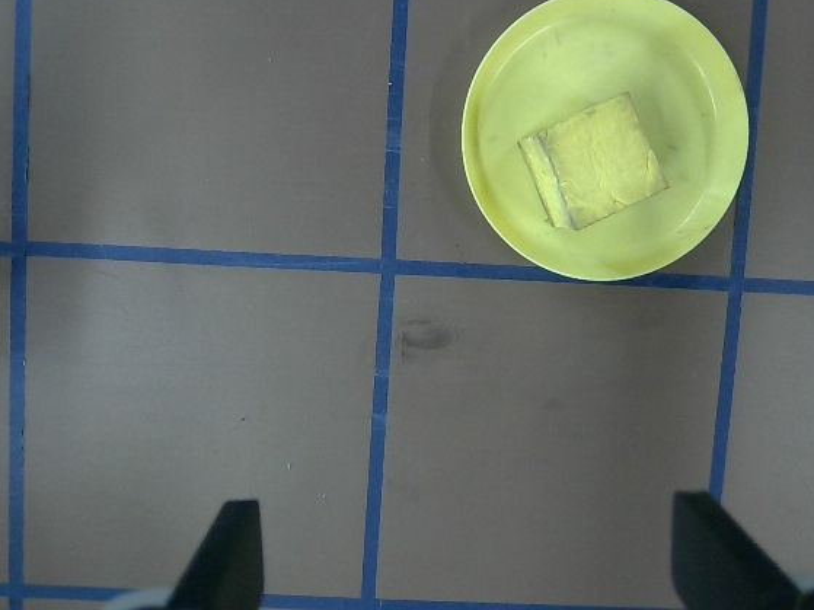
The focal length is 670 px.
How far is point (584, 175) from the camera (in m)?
0.39
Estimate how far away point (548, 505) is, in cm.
47.3
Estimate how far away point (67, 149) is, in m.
0.44
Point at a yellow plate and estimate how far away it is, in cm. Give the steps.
Pixel: (590, 45)
Opposite edges: (462, 134), (747, 134)
Size in the image = 747 − 462 = 285 px
True size ≈ 18.6 cm
Distance = focal length × true size / size in the image = 670 × 18.6 / 285 = 43.7 cm
